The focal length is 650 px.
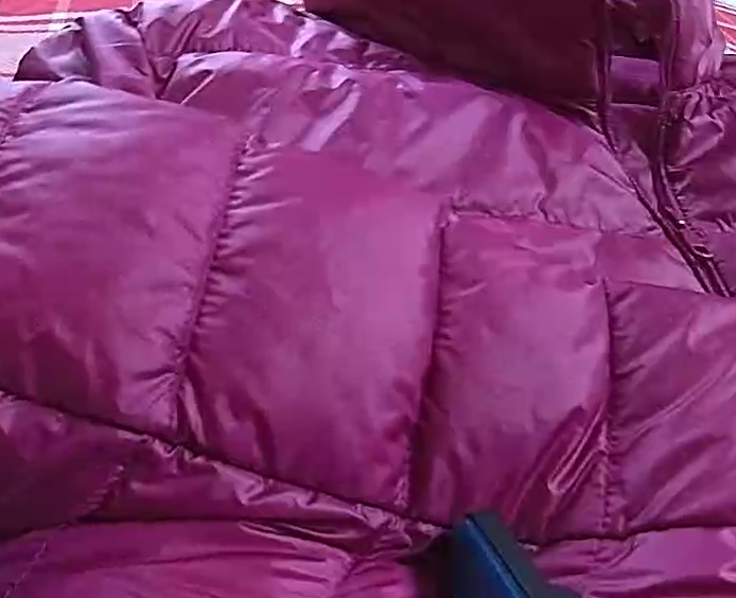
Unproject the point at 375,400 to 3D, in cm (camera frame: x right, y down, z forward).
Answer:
(0.2, 1.7, 11.0)

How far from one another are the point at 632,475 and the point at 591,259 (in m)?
0.058

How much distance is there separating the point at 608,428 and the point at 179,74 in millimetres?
138

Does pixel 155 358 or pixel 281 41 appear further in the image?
pixel 281 41

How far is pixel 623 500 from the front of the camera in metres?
0.115

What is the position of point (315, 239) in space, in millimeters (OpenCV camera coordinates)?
(-10, -11, 124)

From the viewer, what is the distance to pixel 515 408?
11.6 cm

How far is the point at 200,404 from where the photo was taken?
100 mm

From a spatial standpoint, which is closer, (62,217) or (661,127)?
(62,217)

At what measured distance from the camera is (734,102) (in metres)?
0.220

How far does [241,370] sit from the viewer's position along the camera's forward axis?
10.3 cm

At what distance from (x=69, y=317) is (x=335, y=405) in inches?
1.81

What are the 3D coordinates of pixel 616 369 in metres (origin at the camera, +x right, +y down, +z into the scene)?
(0.053, 0.014, 0.131)

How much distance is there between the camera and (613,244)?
16.5 centimetres

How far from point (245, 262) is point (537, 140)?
0.361 ft

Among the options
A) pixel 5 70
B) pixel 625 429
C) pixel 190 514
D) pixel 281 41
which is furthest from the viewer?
pixel 5 70

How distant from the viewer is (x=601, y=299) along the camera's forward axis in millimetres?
145

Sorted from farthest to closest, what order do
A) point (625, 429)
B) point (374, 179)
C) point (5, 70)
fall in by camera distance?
1. point (5, 70)
2. point (374, 179)
3. point (625, 429)

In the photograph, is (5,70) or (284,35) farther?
(5,70)

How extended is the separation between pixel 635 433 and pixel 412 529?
50mm

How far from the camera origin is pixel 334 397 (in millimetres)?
107

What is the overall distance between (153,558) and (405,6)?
19.2 cm

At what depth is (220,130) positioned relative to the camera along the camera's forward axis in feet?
0.430
